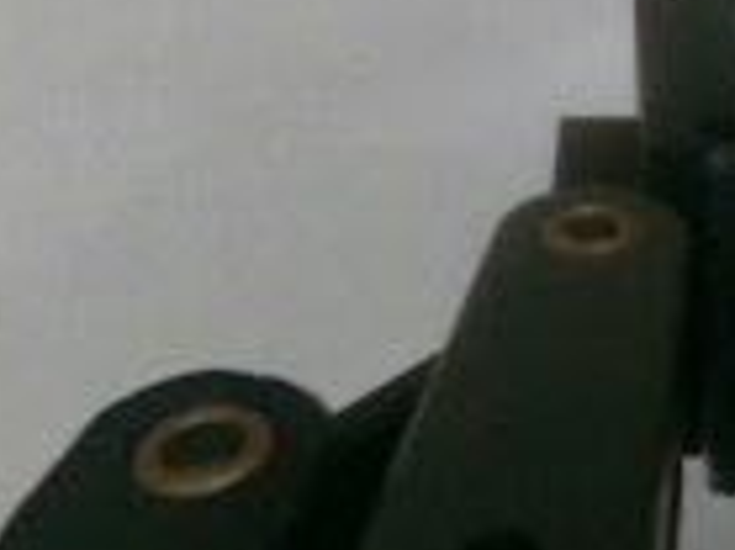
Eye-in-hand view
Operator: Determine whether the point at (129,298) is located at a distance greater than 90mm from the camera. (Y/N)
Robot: Y
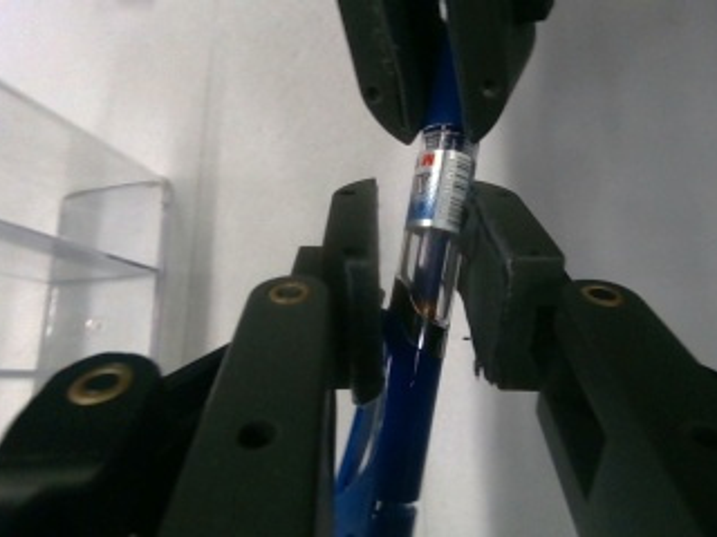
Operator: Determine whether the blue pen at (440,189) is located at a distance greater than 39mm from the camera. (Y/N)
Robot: Y
